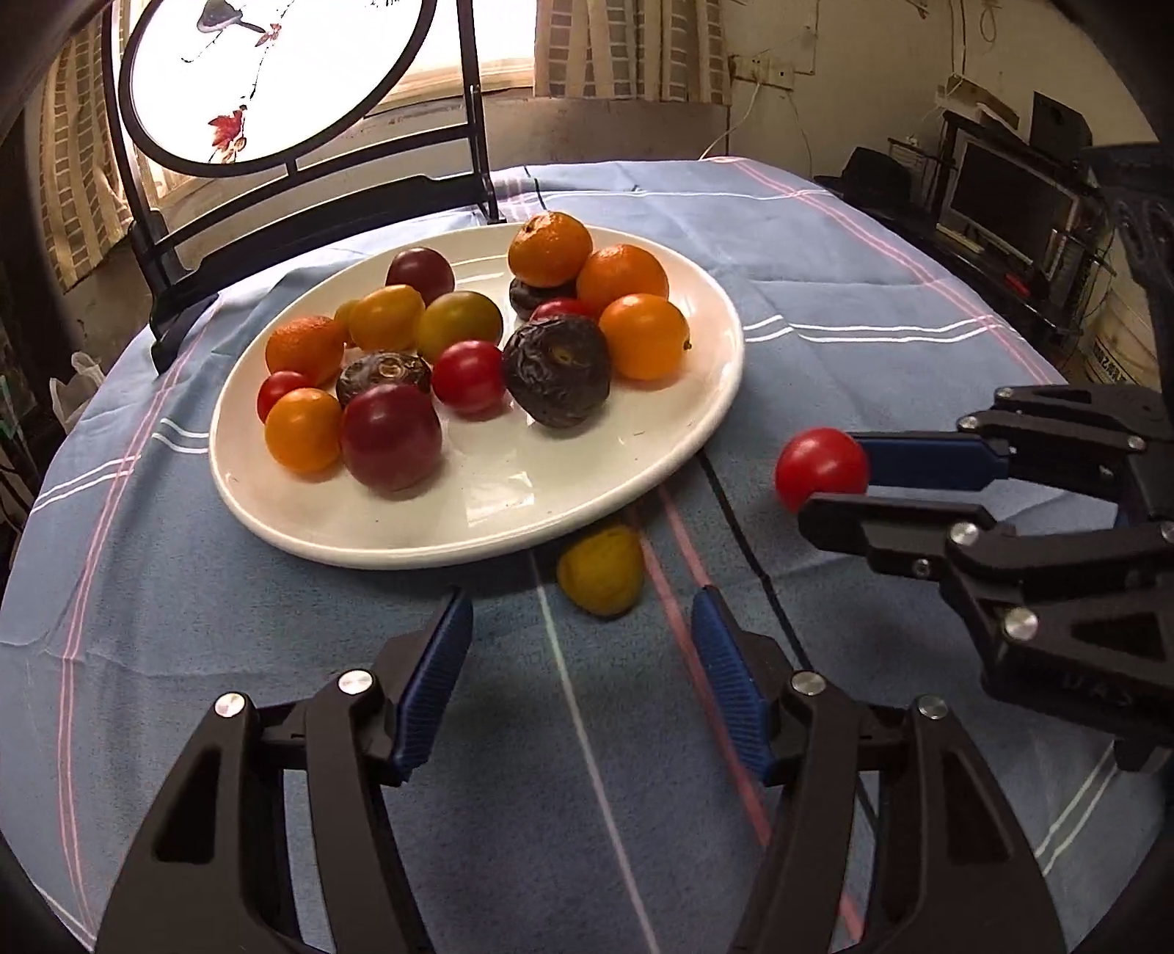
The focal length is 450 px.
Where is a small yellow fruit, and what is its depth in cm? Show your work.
Pixel: (602, 569)
Edges: (557, 577), (645, 567)
Span in pixels = √((645 − 557)² + (577 − 567)²) = 89 px
Physical span ≈ 2.5 cm
Distance from the camera = focal length × physical span / span in pixels = 450 × 2.5 / 89 = 12.6 cm
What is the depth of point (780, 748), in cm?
6.2
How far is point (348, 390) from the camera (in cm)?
16.7
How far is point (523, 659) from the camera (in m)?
0.13
